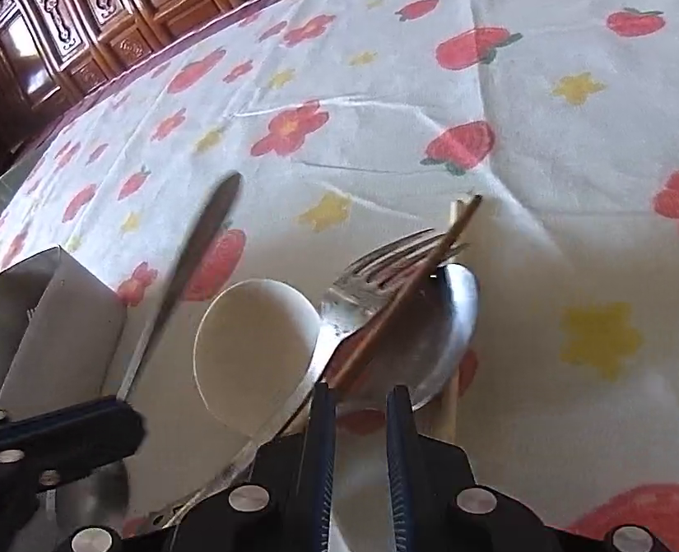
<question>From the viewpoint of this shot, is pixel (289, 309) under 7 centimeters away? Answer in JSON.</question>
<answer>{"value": false}</answer>
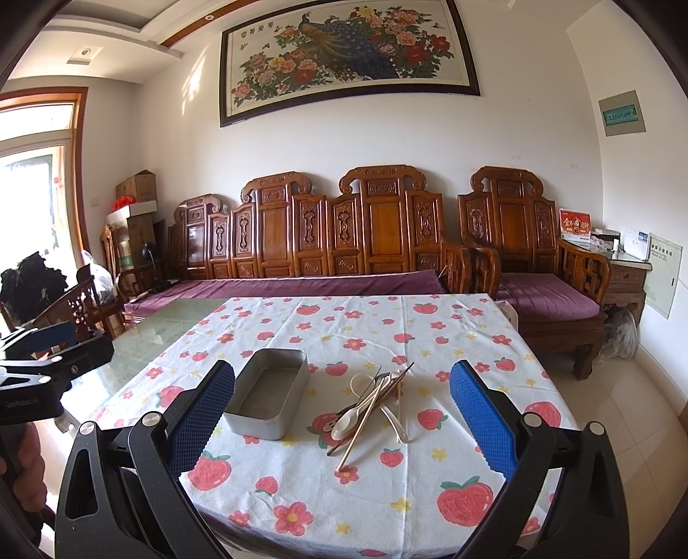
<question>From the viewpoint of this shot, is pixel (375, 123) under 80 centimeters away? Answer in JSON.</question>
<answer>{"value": false}</answer>
